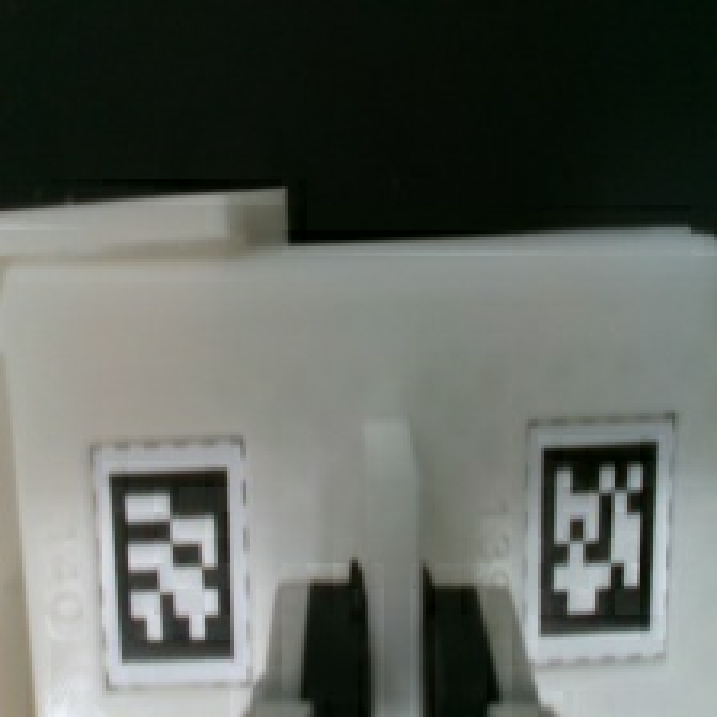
what is distance of pixel column 414, row 59 to the camera
0.132 meters
What is the Euclidean distance between pixel column 600, row 129 and pixel column 414, row 59?
0.050 meters
I'd like the distance from the camera to pixel column 660, row 126.
0.133 meters
From this vantage point, how far off is pixel column 404, row 174?
0.136 meters
What distance separates pixel column 145, row 148 from the camera?
0.137 meters
what is distance of pixel column 308, row 72 to the camera
0.133 meters
how far away is pixel column 129, row 184 from the camera in this shot
0.138 meters
